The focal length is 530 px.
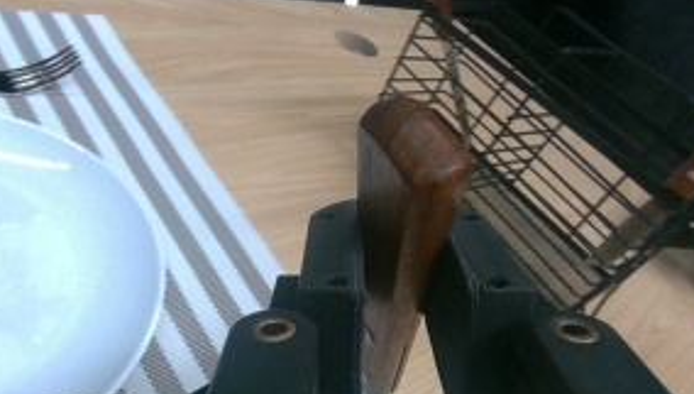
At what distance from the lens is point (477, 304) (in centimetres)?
7.5

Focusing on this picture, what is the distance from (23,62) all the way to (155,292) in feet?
0.686

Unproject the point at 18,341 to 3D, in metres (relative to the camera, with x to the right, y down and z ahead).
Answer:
(-0.135, 0.059, 0.213)

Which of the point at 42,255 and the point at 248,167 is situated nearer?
the point at 42,255

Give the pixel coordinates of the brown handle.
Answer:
[406,197]

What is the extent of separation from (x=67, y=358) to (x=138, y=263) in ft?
0.175

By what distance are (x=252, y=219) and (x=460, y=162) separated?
255 millimetres

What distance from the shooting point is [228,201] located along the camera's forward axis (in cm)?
32.4

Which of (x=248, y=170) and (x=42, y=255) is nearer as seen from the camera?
(x=42, y=255)

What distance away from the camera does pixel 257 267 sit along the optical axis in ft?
0.969

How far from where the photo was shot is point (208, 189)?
325mm

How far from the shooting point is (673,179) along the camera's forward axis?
0.253 meters

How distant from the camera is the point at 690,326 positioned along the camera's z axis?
0.420 m

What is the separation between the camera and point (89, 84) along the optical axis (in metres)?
0.354

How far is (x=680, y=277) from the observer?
469 mm

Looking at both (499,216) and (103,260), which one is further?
(499,216)

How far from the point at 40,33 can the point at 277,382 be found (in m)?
0.400

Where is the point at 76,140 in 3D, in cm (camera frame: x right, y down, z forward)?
(-15.9, -3.3, 31.3)
